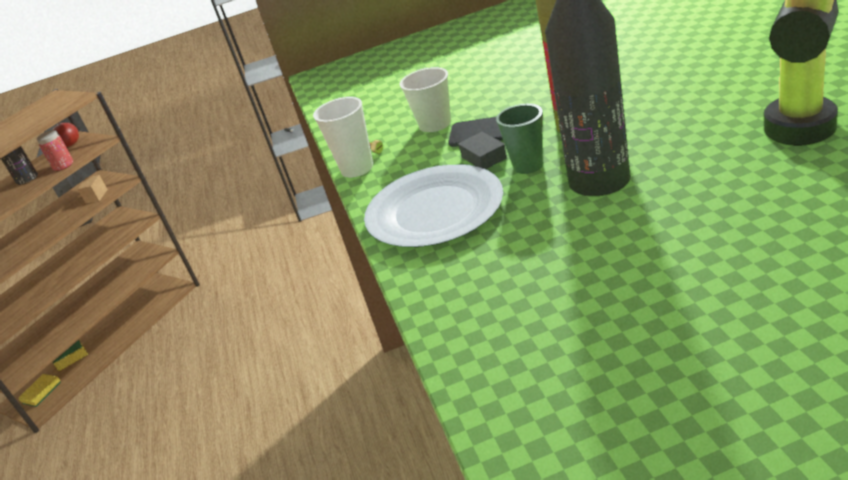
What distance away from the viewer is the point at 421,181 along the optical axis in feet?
3.97

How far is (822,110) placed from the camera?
3.485 ft

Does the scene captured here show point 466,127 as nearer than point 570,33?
No

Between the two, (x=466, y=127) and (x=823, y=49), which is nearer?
(x=823, y=49)

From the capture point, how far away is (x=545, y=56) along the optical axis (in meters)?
1.19

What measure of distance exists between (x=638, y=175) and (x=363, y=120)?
0.44 m

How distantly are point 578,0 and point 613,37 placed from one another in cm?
6.7

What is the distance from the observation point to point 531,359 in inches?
33.98

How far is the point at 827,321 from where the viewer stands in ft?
2.65

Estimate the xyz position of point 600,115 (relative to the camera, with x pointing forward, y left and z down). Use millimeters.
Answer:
(1013, -229, -162)

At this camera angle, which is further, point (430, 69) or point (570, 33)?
point (430, 69)

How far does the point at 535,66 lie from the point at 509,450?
0.90 m

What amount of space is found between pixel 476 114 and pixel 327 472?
1015mm

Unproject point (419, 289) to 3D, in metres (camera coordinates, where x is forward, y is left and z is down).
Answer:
(1.011, 0.006, 0.064)

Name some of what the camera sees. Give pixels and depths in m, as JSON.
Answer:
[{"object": "block", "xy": [482, 150], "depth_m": 1.211}, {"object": "cup", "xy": [428, 99], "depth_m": 1.314}]

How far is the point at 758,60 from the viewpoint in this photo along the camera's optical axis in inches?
50.82

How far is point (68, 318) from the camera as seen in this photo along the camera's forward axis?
2.46 meters

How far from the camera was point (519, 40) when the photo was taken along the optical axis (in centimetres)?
159.6
